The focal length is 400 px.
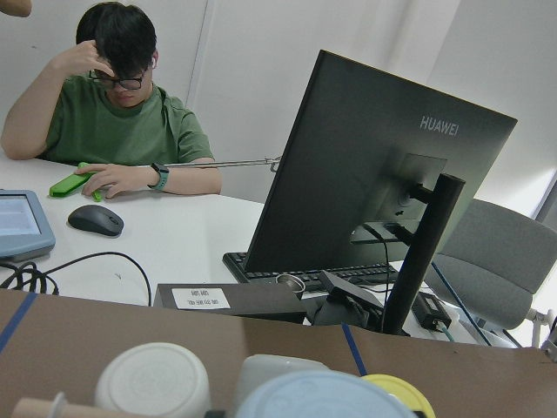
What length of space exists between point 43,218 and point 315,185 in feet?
1.730

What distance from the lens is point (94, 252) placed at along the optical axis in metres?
0.753

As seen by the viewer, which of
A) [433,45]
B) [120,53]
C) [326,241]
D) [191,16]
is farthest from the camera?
[191,16]

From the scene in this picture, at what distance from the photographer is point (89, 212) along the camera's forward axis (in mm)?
816

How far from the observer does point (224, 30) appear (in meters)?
2.119

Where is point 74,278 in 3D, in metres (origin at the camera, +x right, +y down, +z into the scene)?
(-0.343, 0.118, 0.672)

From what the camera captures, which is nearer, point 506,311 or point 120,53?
point 120,53

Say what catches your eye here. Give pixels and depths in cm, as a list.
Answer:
- seated operator (112, 112): 115.0 cm
- monitor (383, 165): 60.4 cm

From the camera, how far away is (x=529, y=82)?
1837mm

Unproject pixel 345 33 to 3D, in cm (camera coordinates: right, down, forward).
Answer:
(36.7, -97.6, 225.4)

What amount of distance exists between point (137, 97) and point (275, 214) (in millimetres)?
768

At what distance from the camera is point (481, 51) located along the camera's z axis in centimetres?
172.9

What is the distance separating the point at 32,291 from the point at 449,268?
147.0 cm

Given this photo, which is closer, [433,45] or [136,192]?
[136,192]

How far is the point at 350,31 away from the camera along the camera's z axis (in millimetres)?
2257

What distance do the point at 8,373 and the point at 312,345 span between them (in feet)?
1.083

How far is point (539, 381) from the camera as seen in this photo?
0.588 metres

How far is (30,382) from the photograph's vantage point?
1.188 ft
